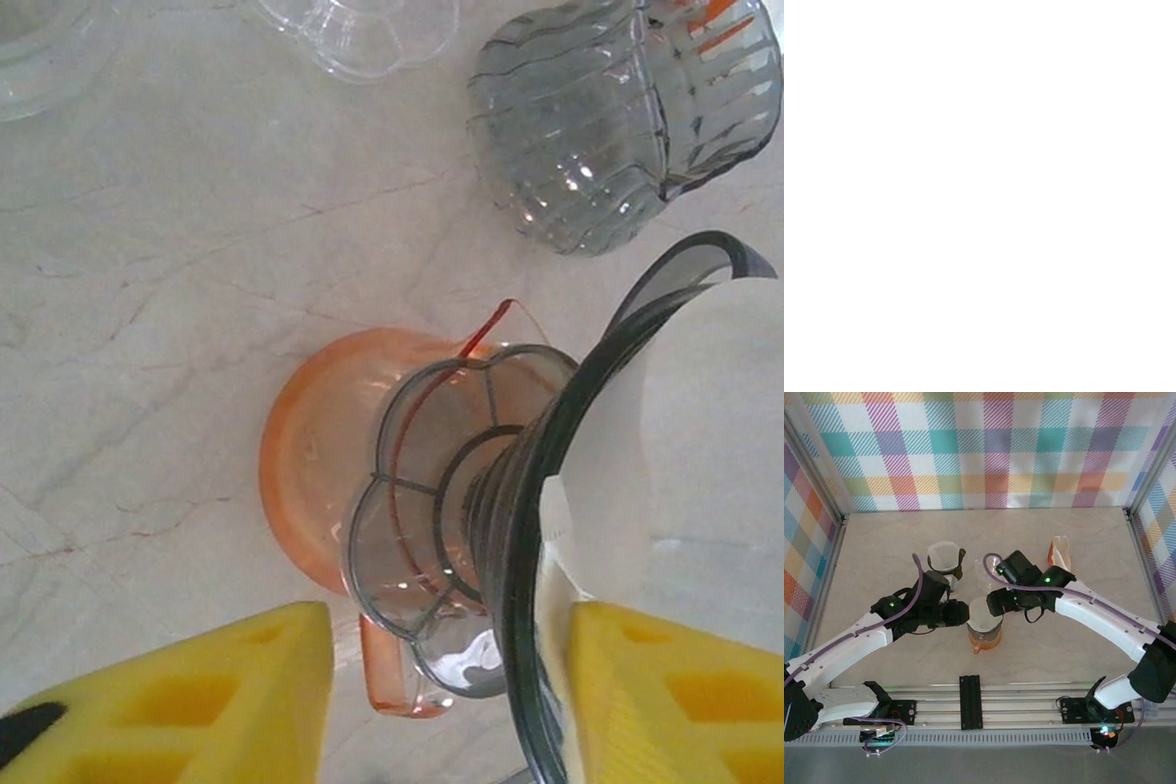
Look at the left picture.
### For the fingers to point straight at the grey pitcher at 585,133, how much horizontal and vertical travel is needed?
right: 5.2cm and up: 5.5cm

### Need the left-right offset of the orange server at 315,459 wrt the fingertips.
left: 4.9cm

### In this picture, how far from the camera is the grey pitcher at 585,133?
23.8cm

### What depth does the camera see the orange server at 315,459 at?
24.3cm

